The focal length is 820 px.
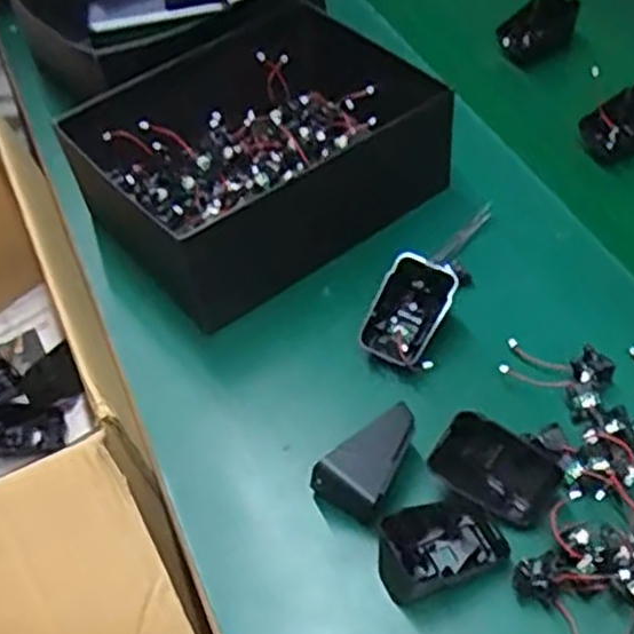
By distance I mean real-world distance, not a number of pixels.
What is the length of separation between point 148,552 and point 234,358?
162mm

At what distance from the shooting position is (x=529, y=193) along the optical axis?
598mm

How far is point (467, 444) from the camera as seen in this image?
0.462 meters

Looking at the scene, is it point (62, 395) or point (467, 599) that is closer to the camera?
point (467, 599)

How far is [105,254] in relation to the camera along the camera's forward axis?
0.668 metres

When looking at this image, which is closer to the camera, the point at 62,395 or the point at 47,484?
the point at 47,484

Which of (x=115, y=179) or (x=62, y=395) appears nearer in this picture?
(x=115, y=179)

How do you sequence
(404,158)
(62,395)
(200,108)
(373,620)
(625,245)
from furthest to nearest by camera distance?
(625,245) > (62,395) > (200,108) > (404,158) > (373,620)

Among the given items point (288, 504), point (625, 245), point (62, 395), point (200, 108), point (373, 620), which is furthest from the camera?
point (625, 245)

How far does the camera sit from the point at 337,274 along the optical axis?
1.984 feet

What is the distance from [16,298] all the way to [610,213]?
1.977 feet

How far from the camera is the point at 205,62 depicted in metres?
0.651

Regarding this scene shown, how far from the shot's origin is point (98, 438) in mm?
458

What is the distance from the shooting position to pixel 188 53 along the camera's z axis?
645 mm

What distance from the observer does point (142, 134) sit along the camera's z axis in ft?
2.062

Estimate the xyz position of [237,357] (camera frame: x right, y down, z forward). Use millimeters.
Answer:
(-56, 29, 577)

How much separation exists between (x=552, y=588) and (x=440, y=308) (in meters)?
0.188

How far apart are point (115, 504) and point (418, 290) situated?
0.238 m

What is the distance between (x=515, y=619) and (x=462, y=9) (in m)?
0.852

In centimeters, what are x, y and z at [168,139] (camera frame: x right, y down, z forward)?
(-11.1, -13.2, 62.8)

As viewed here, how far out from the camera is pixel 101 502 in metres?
0.454

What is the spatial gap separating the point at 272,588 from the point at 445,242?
28.3cm

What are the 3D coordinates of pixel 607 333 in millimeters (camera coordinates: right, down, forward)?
(205, 12, 578)
